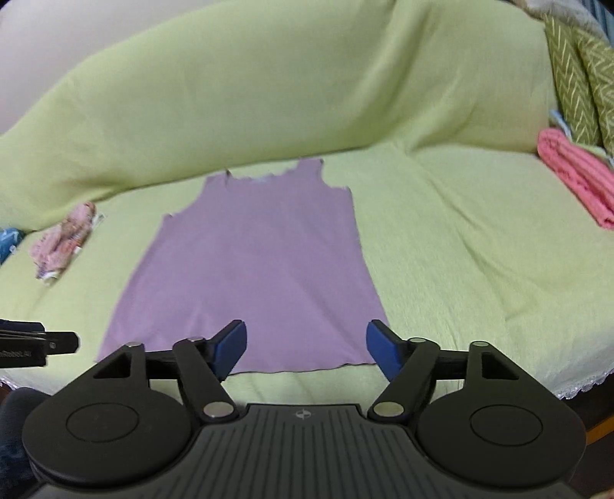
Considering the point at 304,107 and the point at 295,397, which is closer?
the point at 295,397

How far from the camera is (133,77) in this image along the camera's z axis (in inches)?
19.49

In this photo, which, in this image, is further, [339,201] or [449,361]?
[339,201]

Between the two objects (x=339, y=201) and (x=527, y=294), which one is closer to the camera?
(x=527, y=294)

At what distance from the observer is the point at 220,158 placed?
2.160ft

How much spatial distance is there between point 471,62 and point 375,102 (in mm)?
268

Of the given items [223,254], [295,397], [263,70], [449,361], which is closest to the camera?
[449,361]

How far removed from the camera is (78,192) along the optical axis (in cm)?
69.1

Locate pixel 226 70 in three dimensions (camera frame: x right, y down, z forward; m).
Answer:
(-0.169, -0.416, 0.506)

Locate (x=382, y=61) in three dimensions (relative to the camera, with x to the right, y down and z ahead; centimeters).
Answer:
(16.7, -43.2, 49.1)

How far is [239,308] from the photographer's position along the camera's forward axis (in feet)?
1.077

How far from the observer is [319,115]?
589mm

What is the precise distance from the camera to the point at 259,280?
356 millimetres

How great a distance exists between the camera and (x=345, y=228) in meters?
0.413

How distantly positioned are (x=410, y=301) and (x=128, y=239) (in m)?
0.553

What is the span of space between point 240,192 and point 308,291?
310 millimetres

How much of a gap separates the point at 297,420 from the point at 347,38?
0.648 m

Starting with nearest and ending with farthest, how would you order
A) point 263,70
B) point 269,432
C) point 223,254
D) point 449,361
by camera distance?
point 269,432
point 449,361
point 223,254
point 263,70

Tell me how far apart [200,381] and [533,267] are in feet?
1.484

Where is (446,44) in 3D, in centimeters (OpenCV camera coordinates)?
(31.4, -48.4, 43.9)

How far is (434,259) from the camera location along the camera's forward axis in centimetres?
37.3

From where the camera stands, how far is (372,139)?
649 millimetres

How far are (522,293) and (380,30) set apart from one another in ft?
1.851
